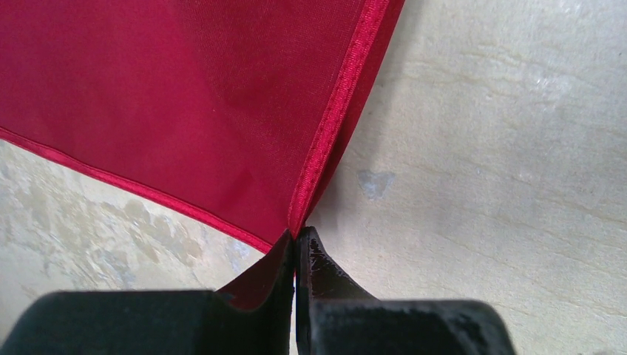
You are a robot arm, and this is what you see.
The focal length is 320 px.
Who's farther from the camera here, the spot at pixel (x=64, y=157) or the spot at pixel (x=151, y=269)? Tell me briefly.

The spot at pixel (x=151, y=269) is farther.

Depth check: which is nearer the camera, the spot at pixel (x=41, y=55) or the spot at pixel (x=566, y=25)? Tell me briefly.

The spot at pixel (x=566, y=25) sits closer.

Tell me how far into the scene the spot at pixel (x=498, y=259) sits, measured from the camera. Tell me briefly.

Approximately 15.5 cm.

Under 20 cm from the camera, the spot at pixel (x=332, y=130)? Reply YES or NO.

YES

